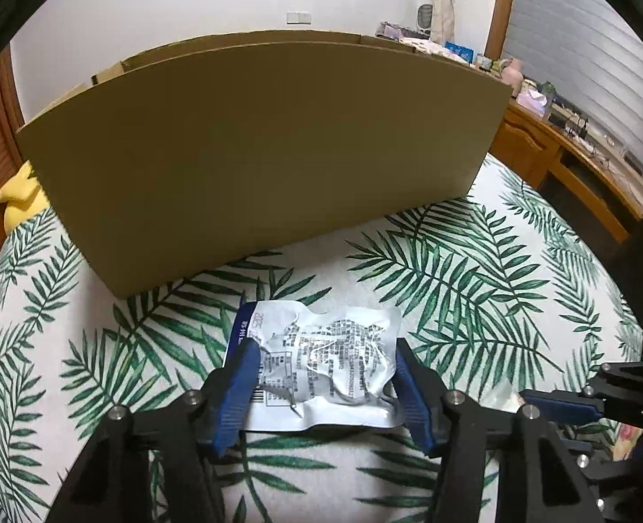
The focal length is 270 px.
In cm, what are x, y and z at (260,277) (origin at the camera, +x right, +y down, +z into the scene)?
(-3.6, 1.0, 15.9)

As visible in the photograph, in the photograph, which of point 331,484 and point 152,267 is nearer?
point 331,484

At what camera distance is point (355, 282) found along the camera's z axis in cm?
16.2

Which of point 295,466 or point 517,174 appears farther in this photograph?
point 517,174

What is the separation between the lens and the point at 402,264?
6.91 inches

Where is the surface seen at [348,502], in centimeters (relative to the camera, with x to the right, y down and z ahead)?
(1.2, 10.5, 8.4)

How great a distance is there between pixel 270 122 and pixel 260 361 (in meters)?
0.10

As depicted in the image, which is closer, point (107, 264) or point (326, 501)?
point (326, 501)

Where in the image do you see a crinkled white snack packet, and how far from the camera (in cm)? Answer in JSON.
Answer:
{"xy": [323, 360], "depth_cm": 10.8}

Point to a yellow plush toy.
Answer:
[19,201]

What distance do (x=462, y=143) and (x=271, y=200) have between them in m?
0.15

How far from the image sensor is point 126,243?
11.2 centimetres

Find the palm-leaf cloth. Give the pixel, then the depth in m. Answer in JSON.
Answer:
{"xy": [482, 267], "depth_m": 0.179}

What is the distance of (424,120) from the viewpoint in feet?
0.46

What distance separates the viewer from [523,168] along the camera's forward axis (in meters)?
0.99

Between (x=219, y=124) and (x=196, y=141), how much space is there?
1.1 centimetres

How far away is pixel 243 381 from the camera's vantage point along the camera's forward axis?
0.303ft

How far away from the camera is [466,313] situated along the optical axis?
6.04 inches

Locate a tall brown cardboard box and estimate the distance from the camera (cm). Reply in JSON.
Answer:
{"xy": [261, 156], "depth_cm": 11.7}

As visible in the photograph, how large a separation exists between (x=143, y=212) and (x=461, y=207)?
0.808ft

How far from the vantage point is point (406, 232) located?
0.643 feet
